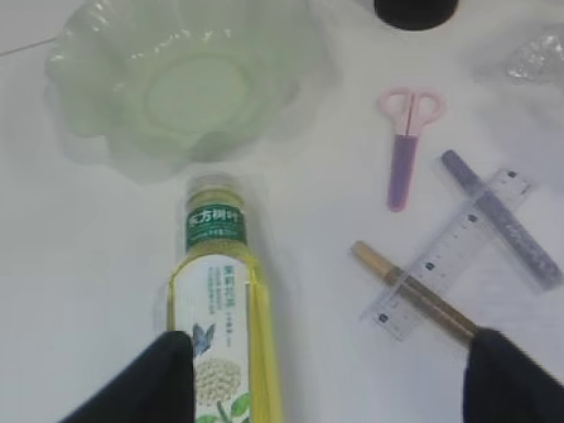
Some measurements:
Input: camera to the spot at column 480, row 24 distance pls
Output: Approx. 558 mm
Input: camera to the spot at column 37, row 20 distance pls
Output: Approx. 618 mm
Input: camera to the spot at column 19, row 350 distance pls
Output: Approx. 430 mm
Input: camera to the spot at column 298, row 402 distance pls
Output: Approx. 389 mm
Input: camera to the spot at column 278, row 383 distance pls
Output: Approx. 370 mm
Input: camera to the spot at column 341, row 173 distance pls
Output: Approx. 483 mm
